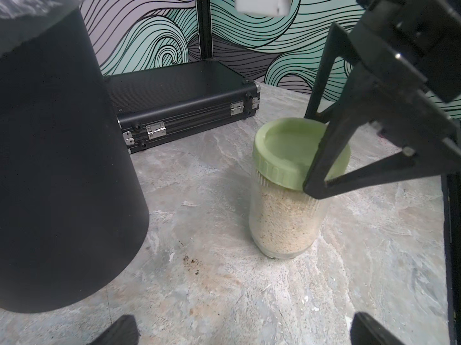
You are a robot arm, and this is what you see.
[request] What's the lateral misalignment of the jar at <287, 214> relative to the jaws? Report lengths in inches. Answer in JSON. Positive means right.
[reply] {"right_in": 1.5}
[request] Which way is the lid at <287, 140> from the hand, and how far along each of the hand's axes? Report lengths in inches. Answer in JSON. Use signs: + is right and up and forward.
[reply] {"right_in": 1.6, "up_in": 1.6, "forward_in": 5.5}
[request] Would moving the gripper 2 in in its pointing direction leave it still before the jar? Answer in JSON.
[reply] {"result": true}
